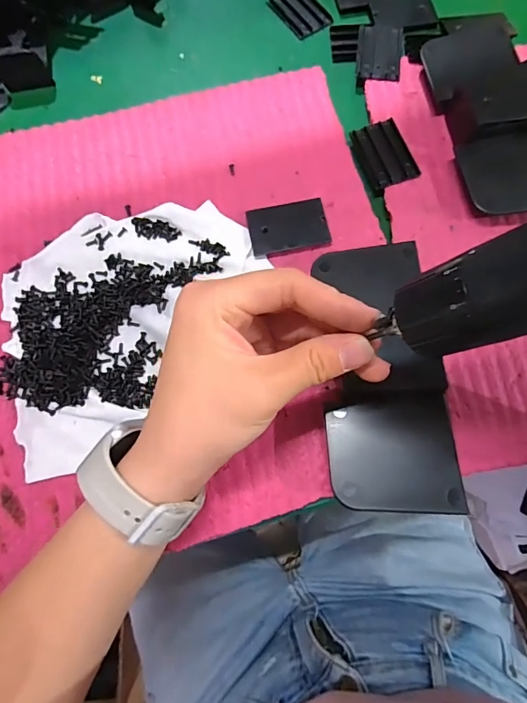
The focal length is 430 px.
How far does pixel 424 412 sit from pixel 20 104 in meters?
0.403

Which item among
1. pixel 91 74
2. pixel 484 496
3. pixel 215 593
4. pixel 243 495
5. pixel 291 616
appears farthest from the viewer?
pixel 484 496

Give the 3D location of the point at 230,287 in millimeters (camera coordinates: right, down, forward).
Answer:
(-14, -28, 186)

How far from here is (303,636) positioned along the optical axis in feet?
1.229

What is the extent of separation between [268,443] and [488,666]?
0.278 meters

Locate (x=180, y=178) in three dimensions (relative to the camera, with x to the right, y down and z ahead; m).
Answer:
(-0.063, -0.133, 0.327)

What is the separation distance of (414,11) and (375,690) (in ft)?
1.795

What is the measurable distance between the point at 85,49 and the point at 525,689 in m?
0.648

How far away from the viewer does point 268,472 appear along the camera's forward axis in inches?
10.67

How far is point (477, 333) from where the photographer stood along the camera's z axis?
155mm

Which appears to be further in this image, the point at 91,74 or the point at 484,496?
the point at 484,496

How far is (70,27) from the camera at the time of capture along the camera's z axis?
37.5 centimetres

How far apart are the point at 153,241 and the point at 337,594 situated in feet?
1.201

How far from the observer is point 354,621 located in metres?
0.389

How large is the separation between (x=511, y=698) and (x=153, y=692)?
1.112 feet

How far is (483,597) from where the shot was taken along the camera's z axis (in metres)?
0.427

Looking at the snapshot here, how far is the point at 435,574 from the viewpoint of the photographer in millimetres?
420

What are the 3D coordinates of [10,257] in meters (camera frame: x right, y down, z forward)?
(-0.182, -0.068, 0.316)

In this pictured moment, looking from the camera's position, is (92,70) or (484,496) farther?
(484,496)

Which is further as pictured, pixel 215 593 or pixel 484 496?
pixel 484 496

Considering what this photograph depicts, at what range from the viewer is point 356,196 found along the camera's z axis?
1.022 feet

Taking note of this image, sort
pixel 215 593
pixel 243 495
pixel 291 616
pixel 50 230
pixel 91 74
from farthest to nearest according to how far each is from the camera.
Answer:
pixel 215 593
pixel 291 616
pixel 91 74
pixel 50 230
pixel 243 495

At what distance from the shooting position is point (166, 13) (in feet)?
1.251
